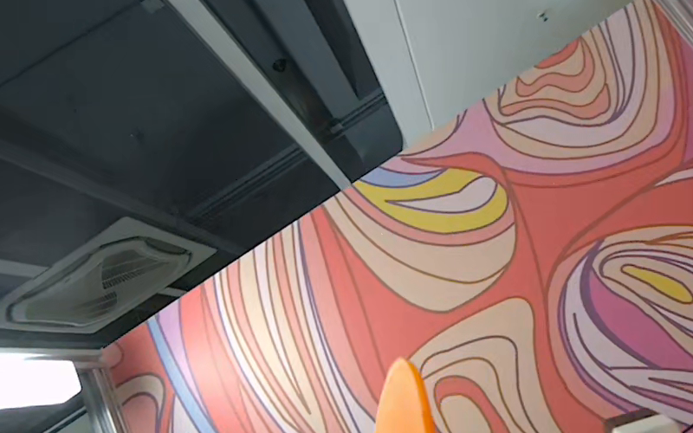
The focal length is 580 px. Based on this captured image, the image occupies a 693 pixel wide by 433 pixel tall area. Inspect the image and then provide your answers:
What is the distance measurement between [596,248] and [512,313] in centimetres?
15.0

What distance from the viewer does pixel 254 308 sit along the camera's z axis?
90.1 centimetres

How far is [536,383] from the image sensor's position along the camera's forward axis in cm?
78.0

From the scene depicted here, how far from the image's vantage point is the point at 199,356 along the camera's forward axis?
0.91 meters

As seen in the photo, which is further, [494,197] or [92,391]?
[92,391]

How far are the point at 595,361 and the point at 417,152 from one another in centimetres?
38.2

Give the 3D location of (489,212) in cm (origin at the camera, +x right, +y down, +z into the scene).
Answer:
(21.6, -0.6, 84.3)

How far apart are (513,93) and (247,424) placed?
1.975ft

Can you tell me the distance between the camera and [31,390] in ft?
2.58

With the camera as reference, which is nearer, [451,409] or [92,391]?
[451,409]

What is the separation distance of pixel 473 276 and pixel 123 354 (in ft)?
1.75

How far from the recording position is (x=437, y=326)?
32.63 inches

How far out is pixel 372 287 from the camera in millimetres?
863

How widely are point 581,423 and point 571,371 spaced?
0.210ft

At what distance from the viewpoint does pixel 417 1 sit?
8.600 ft

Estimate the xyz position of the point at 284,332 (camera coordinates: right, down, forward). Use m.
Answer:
(-0.083, 0.157, 0.883)

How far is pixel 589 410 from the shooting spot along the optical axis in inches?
29.80

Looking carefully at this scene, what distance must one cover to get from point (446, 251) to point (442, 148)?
5.93 inches

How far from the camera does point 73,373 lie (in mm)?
861

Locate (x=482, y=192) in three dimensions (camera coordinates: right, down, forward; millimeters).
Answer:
(207, -34, 853)
